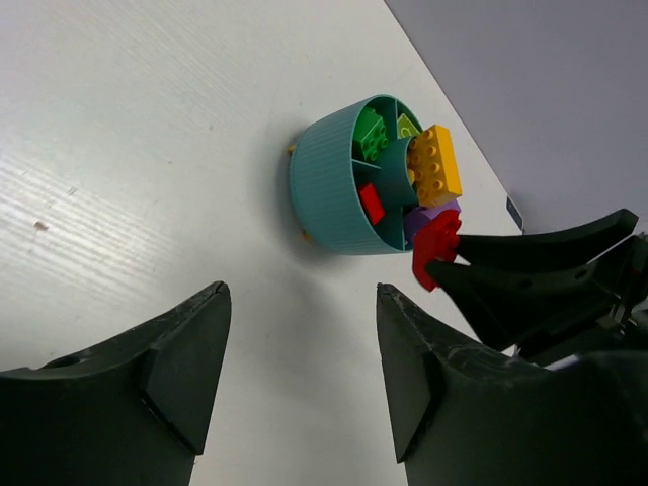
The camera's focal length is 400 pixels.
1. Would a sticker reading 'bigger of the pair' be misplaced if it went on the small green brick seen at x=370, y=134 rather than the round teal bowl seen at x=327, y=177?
Yes
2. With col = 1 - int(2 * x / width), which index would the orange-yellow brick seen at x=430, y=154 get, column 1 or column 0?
Column 0
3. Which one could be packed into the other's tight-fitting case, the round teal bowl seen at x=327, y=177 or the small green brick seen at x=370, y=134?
The small green brick
